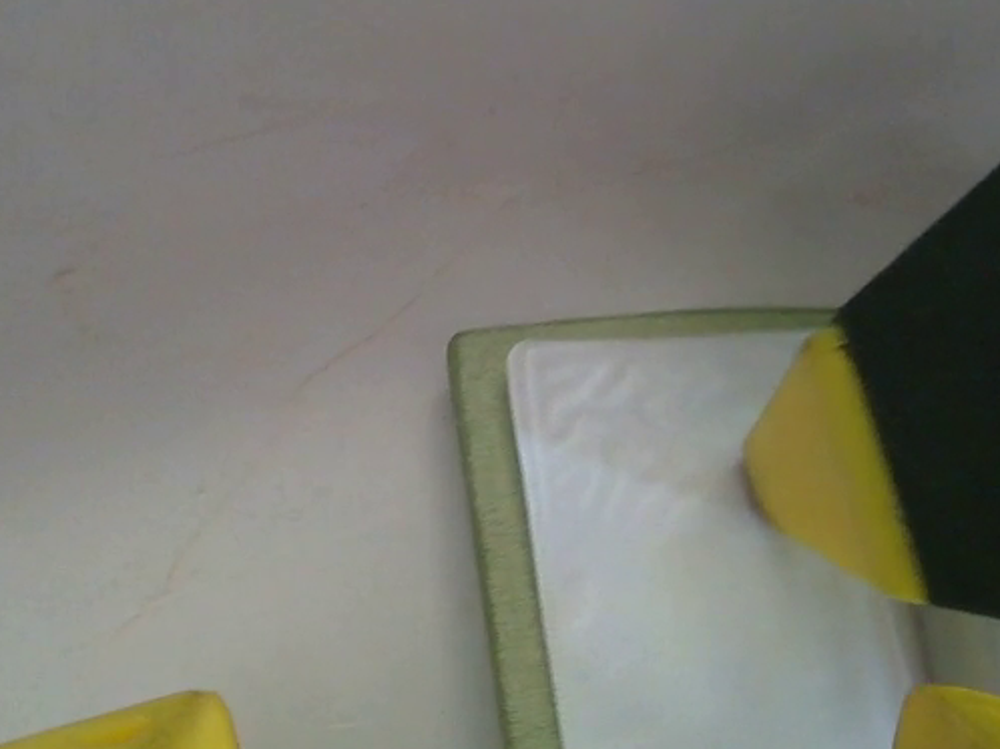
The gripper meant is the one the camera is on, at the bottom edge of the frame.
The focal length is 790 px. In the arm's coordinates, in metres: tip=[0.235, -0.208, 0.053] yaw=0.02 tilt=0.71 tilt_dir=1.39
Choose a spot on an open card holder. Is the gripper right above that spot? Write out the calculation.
Open card holder: pixel (511, 619)
Going straight down, the gripper lands at: (525, 702)
Gap right in the image ≈ -0.003 m
Gap up in the image ≈ 0.013 m
Image right, in the arm's axes = (cos(yaw), sin(yaw)) = (cos(0.02), sin(0.02)) = (1.000, 0.020)
Image up, in the arm's axes = (-sin(yaw), cos(yaw)) = (-0.020, 1.000)
Move = gap right × image right + gap up × image up = -0.003 × (1.000, 0.020) + 0.013 × (-0.020, 1.000) = (-0.003, 0.013) m
Target = tip + move = (0.235, -0.208) + (-0.003, 0.013) = (0.232, -0.195) m
Length of the move = √((-0.003)² + 0.013²) = 0.013 m
Lined up (within 0.02 m)? 0.013 < 0.02, so yes
